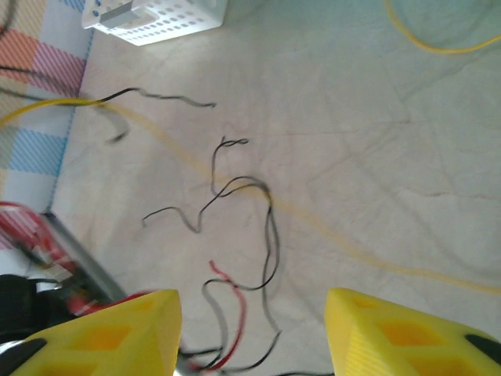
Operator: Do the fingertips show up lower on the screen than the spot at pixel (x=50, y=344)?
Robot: No
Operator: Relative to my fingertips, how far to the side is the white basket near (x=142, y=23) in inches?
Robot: Left 5.1 inches
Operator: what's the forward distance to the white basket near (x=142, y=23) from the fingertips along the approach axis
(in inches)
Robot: 13.7 inches
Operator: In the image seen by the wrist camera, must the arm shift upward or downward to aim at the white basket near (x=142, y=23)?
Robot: Up
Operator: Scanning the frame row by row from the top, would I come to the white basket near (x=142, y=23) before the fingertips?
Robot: Yes
